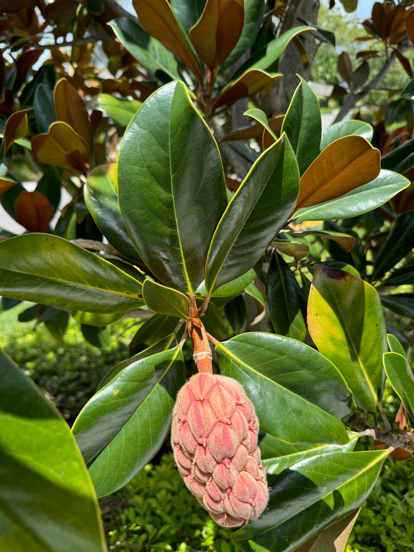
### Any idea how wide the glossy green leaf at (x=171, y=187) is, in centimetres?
7.3 cm.

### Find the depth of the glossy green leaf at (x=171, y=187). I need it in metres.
0.356 m.

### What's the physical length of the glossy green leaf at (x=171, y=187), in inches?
5.5 in.

